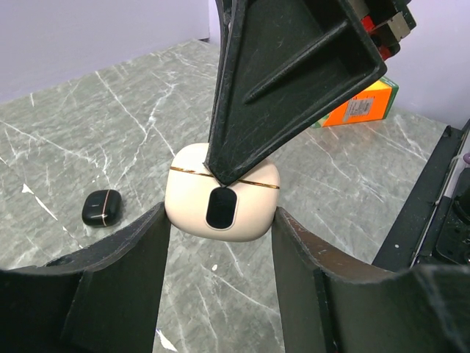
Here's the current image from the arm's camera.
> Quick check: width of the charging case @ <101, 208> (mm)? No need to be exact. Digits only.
44
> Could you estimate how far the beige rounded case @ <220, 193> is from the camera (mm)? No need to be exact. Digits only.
125
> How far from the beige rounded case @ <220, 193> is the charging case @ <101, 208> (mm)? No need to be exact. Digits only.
276
